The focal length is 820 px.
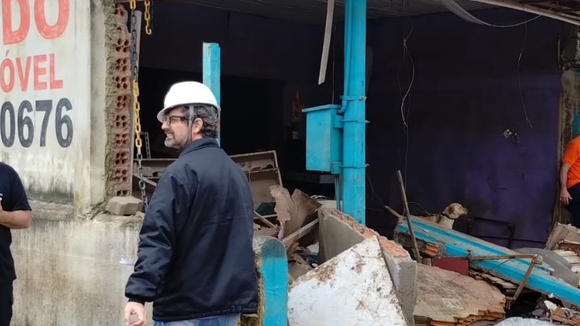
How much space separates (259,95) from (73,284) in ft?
25.1

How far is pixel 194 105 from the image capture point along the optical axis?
152 inches

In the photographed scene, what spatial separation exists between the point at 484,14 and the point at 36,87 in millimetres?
6523

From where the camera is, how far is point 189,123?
387cm

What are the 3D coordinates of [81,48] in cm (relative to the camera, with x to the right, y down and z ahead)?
(-132, -72, 538)

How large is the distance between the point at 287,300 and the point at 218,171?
1369 millimetres

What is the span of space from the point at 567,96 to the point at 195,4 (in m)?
5.05

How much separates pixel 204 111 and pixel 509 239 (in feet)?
24.7

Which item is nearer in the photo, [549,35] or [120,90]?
[120,90]

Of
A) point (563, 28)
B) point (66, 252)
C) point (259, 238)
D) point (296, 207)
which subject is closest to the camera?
point (259, 238)

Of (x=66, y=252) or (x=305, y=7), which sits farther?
(x=305, y=7)

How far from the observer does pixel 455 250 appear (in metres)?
7.86

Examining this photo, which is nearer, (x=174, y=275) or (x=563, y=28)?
(x=174, y=275)

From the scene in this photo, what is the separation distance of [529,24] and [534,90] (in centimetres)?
83

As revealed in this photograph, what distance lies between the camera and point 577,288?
755 cm

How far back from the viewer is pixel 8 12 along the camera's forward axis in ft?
19.8

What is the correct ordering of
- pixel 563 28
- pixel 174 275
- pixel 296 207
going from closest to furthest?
pixel 174 275
pixel 296 207
pixel 563 28

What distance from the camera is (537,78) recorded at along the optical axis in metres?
10.2

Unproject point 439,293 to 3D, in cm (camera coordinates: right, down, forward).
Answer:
(128, 112, 690)

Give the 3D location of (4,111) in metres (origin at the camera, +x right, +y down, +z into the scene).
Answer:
(-2.05, -0.36, 6.13)

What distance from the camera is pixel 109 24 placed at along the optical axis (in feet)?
17.5

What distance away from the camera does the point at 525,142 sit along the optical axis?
1033 cm

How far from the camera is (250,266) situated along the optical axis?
12.8ft
